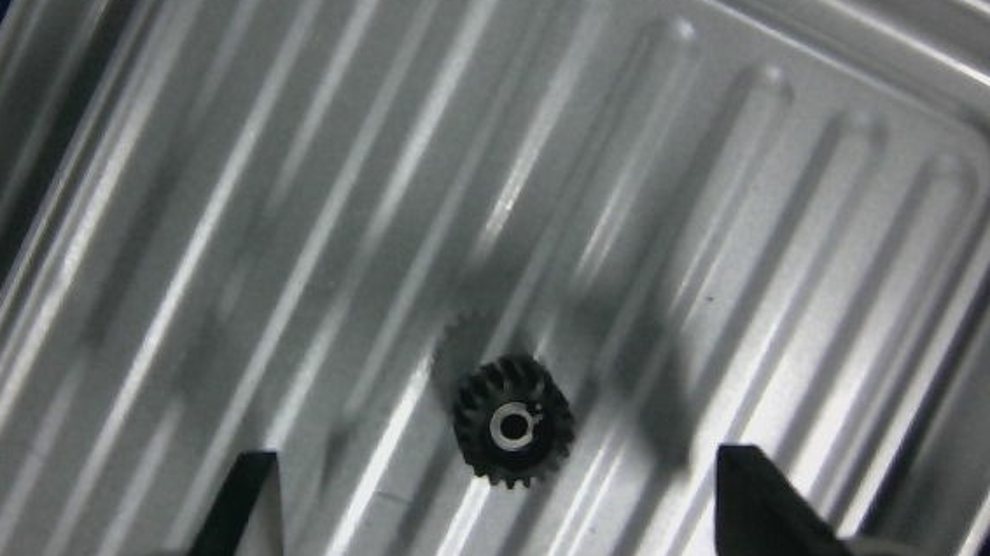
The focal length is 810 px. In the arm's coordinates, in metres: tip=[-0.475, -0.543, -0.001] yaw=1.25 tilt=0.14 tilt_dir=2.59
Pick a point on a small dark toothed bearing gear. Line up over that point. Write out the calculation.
Small dark toothed bearing gear: pixel (513, 420)
Going straight down, the gripper lands at: (493, 476)
Offset right in the picture ≈ 0.003 m
Offset up in the picture ≈ 0.015 m
Picture right, in the arm's axes = (cos(yaw), sin(yaw)) = (cos(1.25), sin(1.25)) = (0.315, 0.949)
Picture up, in the arm's axes = (-sin(yaw), cos(yaw)) = (-0.949, 0.315)
Move = offset right × picture right + offset up × picture up = 0.003 × (0.315, 0.949) + 0.015 × (-0.949, 0.315) = (-0.013, 0.008) m
New position = tip + move = (-0.475, -0.543) + (-0.013, 0.008) = (-0.488, -0.535) m
Distance to move = √((-0.013)² + 0.008²) = 0.015 m
Lined up before moving (within 0.02 m)? 0.015 < 0.02, so yes
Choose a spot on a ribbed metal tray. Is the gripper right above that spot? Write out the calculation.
Ribbed metal tray: pixel (392, 77)
Going straight down, the gripper lands at: (493, 476)
Offset right in the picture ≈ -0.018 m
Offset up in the picture ≈ 0.078 m
Picture right, in the arm's axes = (cos(yaw), sin(yaw)) = (cos(1.25), sin(1.25)) = (0.315, 0.949)
Picture up, in the arm's axes = (-sin(yaw), cos(yaw)) = (-0.949, 0.315)
Move = offset right × picture right + offset up × picture up = -0.018 × (0.315, 0.949) + 0.078 × (-0.949, 0.315) = (-0.080, 0.007) m
New position = tip + move = (-0.475, -0.543) + (-0.080, 0.007) = (-0.555, -0.536) m
Distance to move = √((-0.080)² + 0.007²) = 0.080 m
Lined up (within 0.02 m)? 0.080 ≥ 0.02, so no
